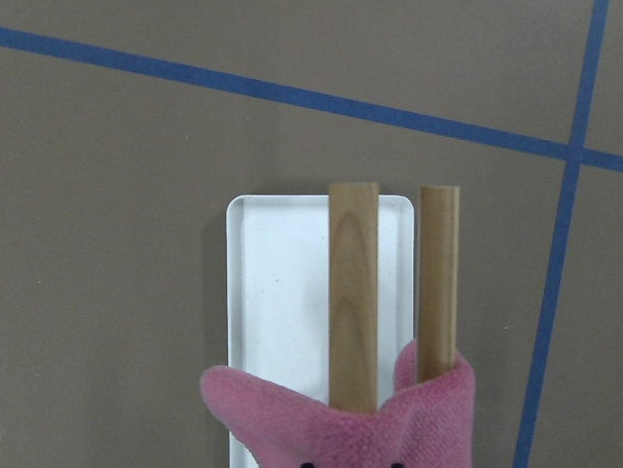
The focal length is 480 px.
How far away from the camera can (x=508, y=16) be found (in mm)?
285

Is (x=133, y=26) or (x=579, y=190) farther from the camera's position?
(x=579, y=190)

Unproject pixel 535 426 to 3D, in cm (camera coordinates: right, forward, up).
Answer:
(14.0, 29.6, -12.0)

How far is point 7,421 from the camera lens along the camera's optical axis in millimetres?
261

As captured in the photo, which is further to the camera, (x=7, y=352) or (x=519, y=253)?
(x=519, y=253)

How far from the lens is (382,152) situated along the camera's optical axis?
0.915 ft

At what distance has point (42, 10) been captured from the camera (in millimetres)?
256

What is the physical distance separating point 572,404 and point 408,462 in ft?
0.74

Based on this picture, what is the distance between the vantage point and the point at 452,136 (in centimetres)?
28.3

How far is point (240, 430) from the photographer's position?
148 mm

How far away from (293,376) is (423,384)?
0.14 meters

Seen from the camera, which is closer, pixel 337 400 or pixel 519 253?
pixel 337 400

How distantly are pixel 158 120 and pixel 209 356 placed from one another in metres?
0.13

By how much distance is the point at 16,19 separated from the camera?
0.834 feet

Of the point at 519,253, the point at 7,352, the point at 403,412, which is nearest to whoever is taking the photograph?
the point at 403,412

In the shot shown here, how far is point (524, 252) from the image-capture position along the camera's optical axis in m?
0.29

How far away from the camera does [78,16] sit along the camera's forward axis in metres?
0.26

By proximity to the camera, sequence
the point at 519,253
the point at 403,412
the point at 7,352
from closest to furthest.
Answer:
the point at 403,412 < the point at 7,352 < the point at 519,253

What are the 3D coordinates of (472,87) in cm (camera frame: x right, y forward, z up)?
(9.6, 28.4, 8.7)

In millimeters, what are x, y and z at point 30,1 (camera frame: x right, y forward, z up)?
(-149, 255, 124)

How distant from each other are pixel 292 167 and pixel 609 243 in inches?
8.04

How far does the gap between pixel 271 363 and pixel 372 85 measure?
170 millimetres

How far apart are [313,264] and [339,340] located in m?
0.12
